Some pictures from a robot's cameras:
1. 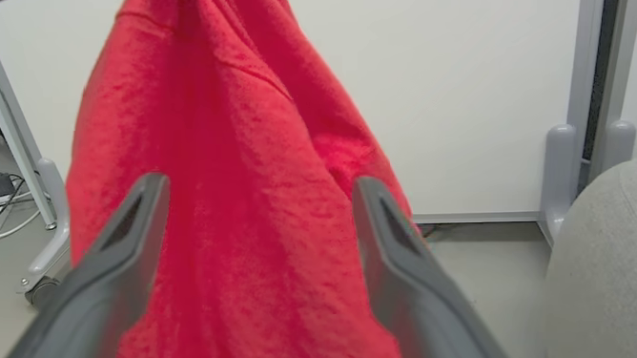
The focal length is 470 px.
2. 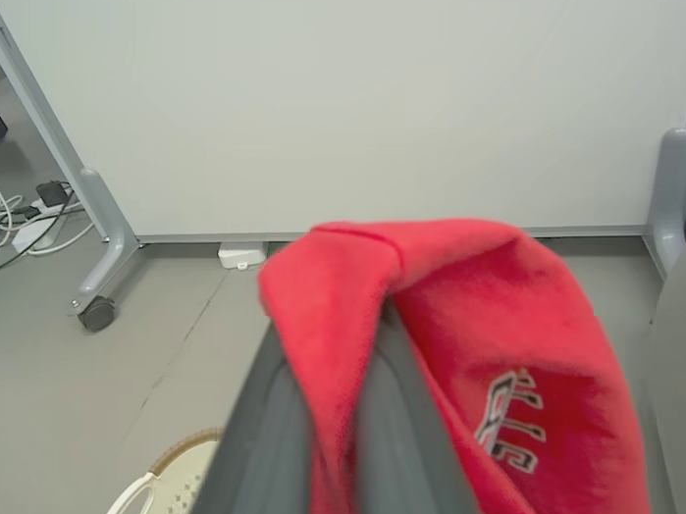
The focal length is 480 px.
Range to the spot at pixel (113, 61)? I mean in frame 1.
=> 13.4 cm.
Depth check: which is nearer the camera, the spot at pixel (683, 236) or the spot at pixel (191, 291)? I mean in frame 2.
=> The spot at pixel (683, 236).
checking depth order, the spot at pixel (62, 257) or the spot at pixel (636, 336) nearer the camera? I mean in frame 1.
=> The spot at pixel (636, 336).
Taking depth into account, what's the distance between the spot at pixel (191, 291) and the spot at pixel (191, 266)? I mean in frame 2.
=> 7.8 cm.
